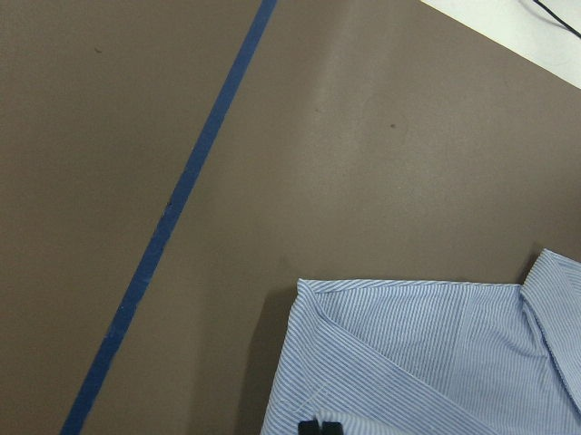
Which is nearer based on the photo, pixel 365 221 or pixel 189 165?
pixel 189 165

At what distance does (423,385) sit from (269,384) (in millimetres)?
106

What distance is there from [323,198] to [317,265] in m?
0.047

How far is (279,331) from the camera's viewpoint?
0.269 metres

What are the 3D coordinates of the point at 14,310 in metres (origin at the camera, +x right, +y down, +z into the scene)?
(-0.155, 0.051, 0.236)

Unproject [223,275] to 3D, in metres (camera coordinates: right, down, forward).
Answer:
(-0.043, 0.035, 0.267)

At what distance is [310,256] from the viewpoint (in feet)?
0.931

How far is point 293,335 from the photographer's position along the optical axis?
0.827ft

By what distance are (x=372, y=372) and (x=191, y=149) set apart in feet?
0.622

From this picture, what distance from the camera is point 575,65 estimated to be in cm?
52.3

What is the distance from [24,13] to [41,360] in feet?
0.708

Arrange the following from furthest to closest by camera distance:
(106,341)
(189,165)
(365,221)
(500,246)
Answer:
(500,246), (365,221), (189,165), (106,341)

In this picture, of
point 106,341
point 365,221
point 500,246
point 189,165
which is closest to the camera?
point 106,341

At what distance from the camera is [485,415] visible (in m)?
0.292

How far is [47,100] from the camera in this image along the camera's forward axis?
0.261m

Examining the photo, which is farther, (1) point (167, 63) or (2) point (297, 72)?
(2) point (297, 72)

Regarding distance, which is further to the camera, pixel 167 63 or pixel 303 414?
pixel 167 63

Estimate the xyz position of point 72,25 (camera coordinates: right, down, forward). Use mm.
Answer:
(-142, -127, 274)

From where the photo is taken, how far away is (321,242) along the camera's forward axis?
0.288 meters

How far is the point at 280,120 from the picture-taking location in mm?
297

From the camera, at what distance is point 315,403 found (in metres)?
0.258

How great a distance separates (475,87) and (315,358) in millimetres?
251

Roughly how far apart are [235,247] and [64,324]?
107 millimetres
